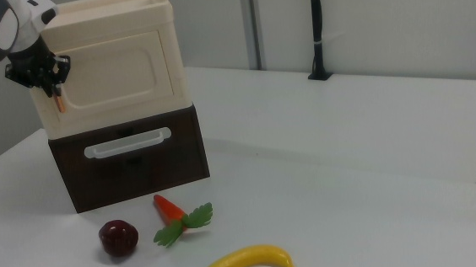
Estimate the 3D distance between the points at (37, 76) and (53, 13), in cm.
15.6
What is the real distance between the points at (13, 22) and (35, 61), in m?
0.146
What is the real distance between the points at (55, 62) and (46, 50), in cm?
3.4
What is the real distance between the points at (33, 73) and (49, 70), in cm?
3.1
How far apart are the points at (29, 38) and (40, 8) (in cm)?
6.2
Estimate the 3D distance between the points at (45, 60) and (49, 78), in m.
0.051
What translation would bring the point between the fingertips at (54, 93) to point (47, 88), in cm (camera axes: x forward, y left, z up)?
-2.3, 0.5, 0.7
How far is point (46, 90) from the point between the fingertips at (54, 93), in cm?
2.8
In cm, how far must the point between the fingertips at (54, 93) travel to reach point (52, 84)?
4.7
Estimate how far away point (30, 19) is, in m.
0.916
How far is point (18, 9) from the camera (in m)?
0.881
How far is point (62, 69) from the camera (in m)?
1.041
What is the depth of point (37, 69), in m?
1.029
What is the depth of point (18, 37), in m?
0.909
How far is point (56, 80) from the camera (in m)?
1.074
